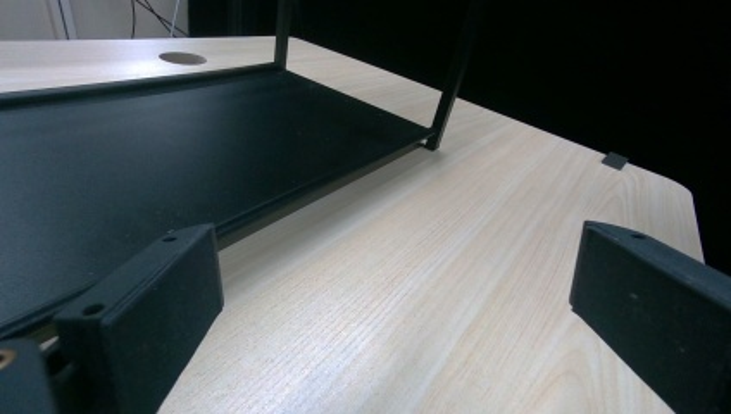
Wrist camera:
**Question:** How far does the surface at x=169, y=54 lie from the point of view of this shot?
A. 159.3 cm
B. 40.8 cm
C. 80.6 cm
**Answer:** B

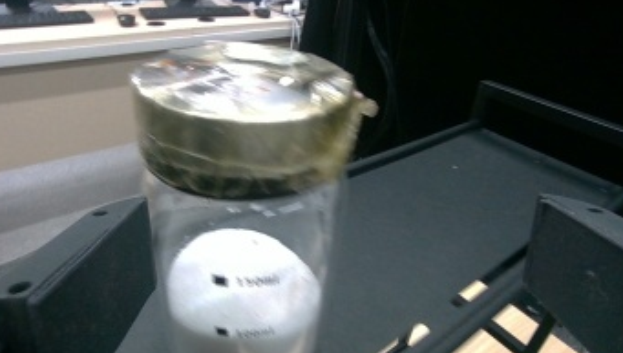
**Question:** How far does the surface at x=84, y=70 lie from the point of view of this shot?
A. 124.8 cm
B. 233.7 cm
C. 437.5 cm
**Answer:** A

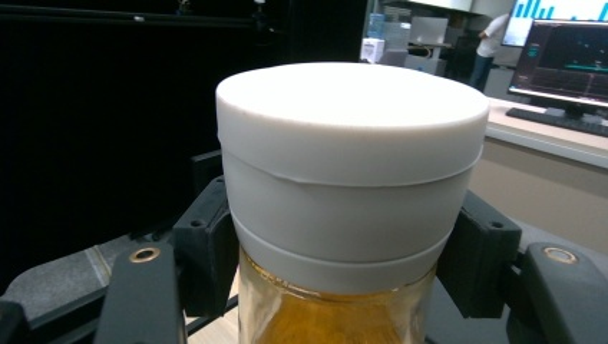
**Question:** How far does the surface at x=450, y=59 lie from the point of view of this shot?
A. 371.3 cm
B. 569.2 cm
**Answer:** B

